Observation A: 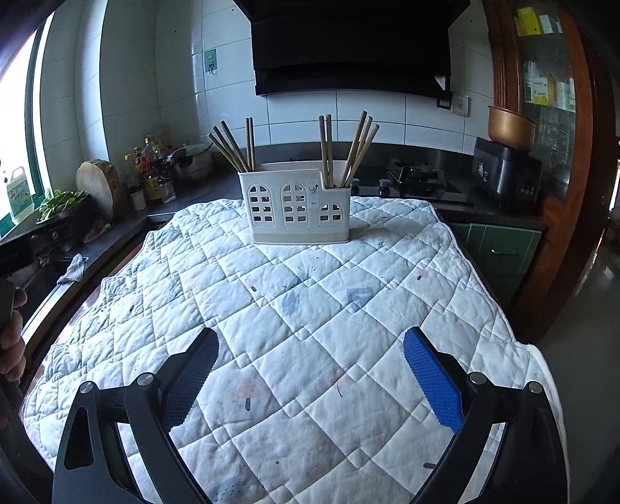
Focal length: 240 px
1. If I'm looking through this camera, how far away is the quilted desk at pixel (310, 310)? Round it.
~31 cm
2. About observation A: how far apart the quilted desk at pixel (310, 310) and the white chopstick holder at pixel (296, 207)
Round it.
~19 cm
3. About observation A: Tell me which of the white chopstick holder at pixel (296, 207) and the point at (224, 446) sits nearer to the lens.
the point at (224, 446)
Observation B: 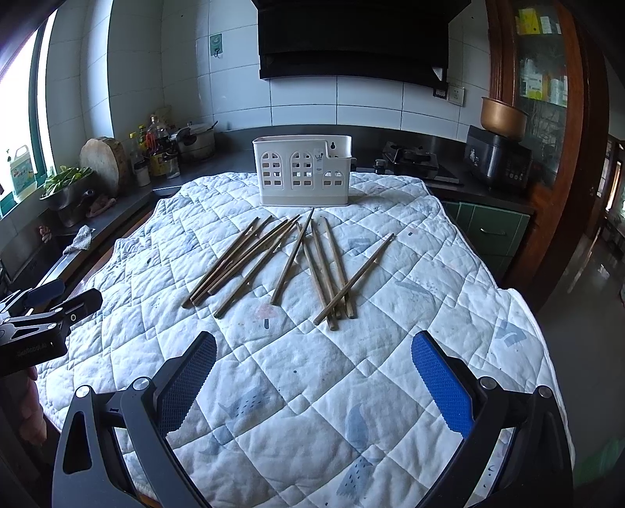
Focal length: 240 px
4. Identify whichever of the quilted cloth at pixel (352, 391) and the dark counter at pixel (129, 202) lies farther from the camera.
the dark counter
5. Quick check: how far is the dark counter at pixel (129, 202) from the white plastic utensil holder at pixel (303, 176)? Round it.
~70 cm
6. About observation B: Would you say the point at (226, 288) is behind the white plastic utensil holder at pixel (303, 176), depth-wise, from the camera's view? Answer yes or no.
no
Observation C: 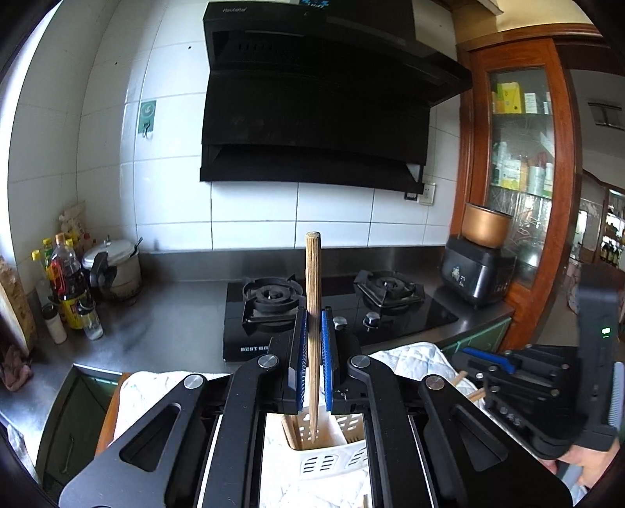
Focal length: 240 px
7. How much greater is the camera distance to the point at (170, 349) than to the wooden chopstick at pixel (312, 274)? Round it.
~38 cm
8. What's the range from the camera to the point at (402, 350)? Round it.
~54 cm
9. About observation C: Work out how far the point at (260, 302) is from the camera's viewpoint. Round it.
~69 cm
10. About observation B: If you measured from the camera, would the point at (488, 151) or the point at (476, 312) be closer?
the point at (476, 312)
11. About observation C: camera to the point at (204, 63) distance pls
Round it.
~62 cm
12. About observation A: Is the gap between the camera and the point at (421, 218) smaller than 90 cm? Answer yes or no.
yes
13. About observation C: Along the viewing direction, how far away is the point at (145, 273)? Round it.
~78 cm
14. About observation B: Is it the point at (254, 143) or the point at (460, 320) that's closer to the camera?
the point at (460, 320)
